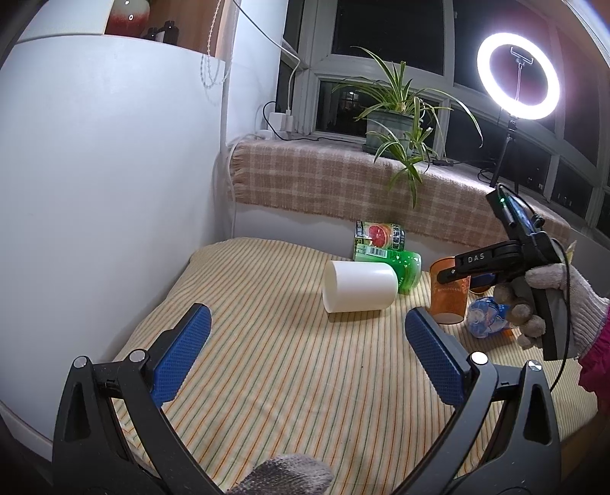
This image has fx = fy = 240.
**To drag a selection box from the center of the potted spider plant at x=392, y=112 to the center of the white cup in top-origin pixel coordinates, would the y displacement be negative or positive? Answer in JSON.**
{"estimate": "positive"}

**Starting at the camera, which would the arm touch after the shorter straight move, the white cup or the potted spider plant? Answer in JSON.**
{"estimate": "the white cup"}

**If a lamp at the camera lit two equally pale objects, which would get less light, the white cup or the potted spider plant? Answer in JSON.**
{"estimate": "the potted spider plant"}

